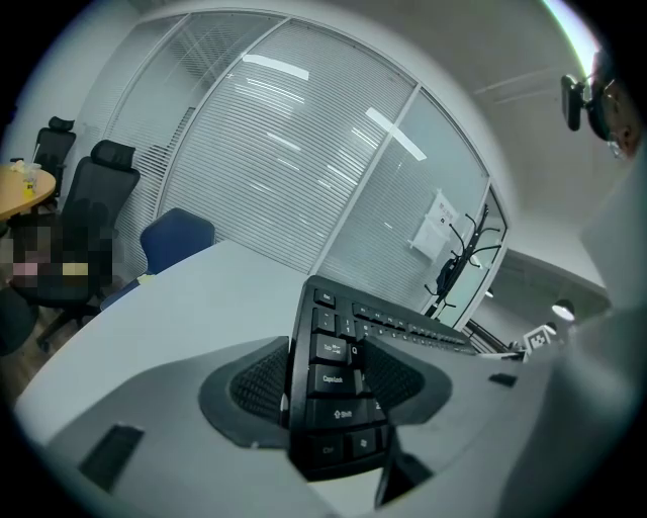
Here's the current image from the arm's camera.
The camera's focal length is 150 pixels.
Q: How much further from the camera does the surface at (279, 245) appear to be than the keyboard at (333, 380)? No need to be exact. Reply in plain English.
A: Relative to the keyboard at (333, 380), the surface at (279, 245) is further back by 769 millimeters.
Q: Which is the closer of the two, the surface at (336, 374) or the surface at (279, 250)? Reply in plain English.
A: Looking at the surface at (336, 374) and the surface at (279, 250), the camera sits closer to the surface at (336, 374).
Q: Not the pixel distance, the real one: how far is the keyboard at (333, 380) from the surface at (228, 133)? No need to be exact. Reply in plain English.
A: The 3D distance between the keyboard at (333, 380) and the surface at (228, 133) comes to 1070 millimeters.
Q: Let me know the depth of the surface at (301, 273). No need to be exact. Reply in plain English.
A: The camera is separated from the surface at (301, 273) by 873 millimeters.
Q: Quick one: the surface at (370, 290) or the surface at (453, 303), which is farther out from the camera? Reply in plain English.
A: Of the surface at (453, 303) and the surface at (370, 290), the one sitting further away is the surface at (453, 303).
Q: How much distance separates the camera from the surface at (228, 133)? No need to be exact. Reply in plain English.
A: The camera is separated from the surface at (228, 133) by 601 millimeters.
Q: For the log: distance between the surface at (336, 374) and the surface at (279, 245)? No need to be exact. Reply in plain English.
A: The distance of the surface at (336, 374) from the surface at (279, 245) is about 826 millimeters.
